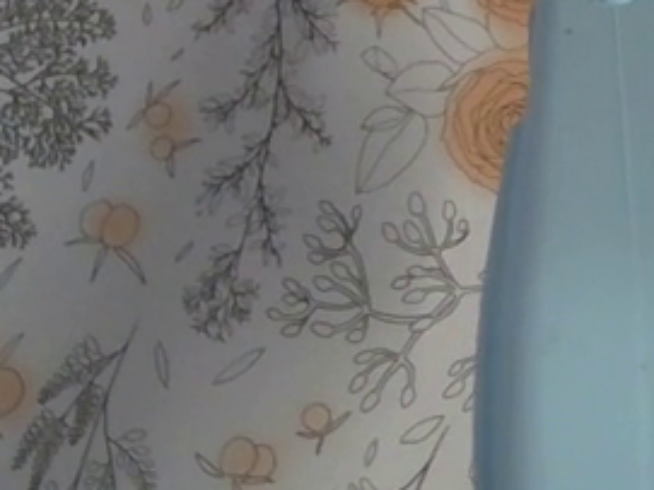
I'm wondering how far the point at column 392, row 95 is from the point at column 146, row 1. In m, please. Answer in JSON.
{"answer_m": 0.072}

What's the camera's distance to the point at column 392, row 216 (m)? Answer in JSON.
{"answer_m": 0.273}

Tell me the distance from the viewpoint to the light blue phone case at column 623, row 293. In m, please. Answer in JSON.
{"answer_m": 0.063}

